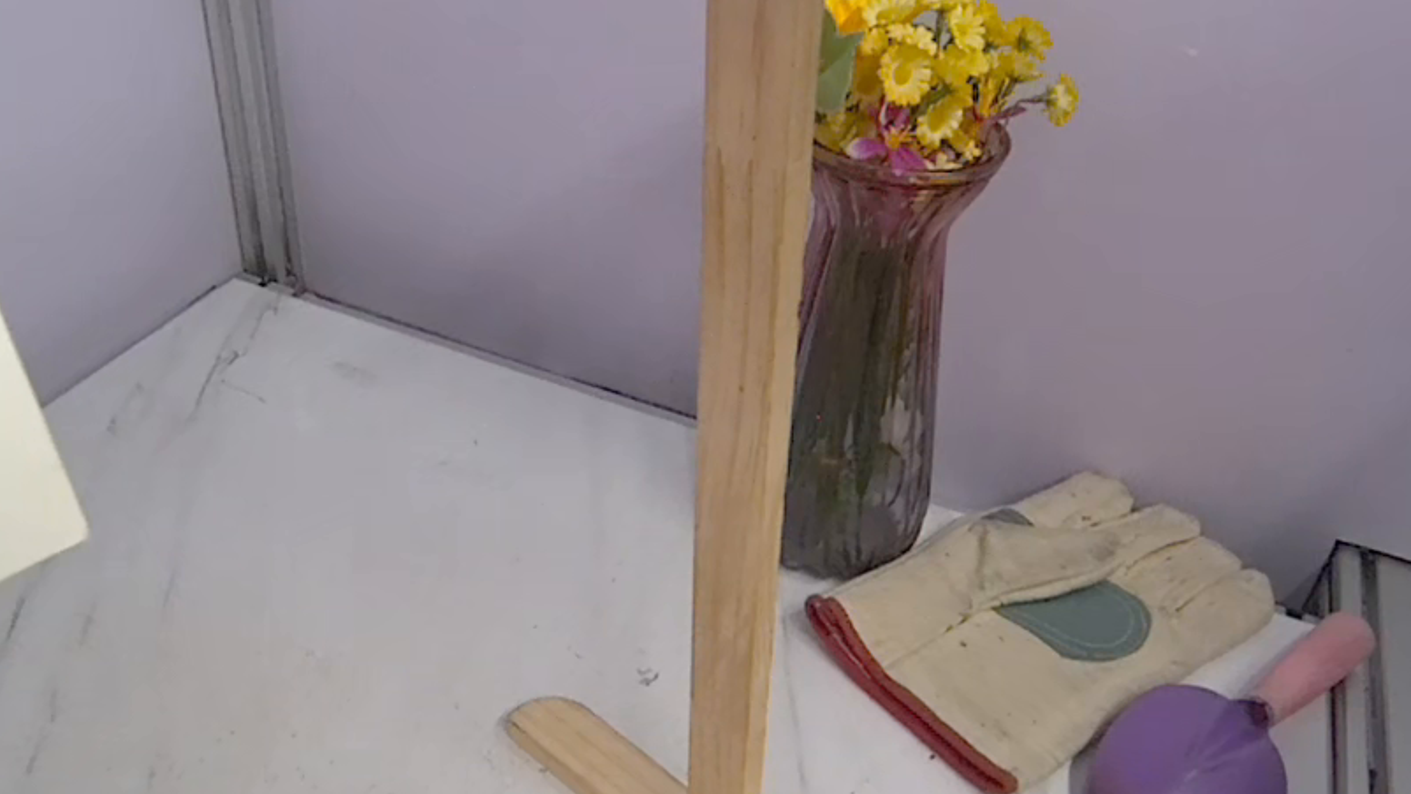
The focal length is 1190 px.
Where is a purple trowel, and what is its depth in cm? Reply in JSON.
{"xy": [1181, 777], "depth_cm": 51.3}
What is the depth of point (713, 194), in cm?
32.0
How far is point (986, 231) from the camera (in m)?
0.663
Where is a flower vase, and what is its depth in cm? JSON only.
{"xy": [864, 425], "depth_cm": 59.0}
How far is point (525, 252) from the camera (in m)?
0.800
